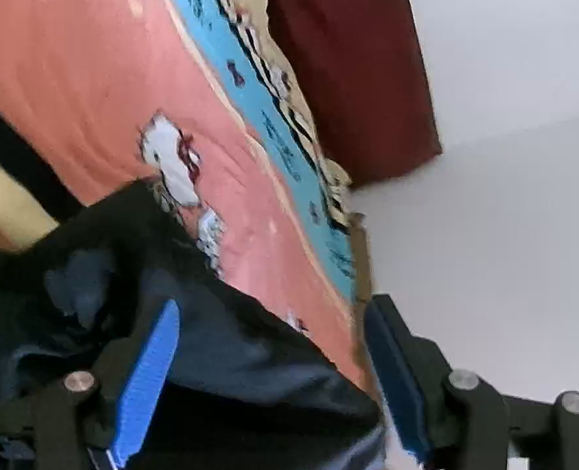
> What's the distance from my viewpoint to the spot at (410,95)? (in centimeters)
150.9
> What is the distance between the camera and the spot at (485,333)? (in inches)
47.2
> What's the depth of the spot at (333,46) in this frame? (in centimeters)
132.5
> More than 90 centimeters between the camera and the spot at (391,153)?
yes
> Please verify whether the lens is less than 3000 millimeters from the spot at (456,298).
yes
